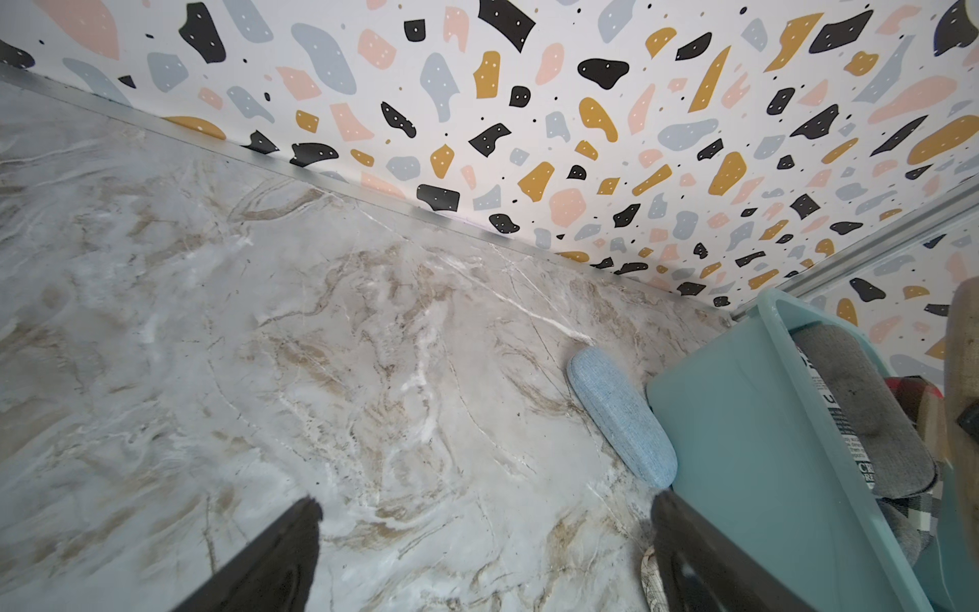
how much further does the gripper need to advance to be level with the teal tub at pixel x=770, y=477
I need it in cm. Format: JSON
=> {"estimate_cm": 14.9}
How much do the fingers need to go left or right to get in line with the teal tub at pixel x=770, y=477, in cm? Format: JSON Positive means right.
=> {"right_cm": 25.4}
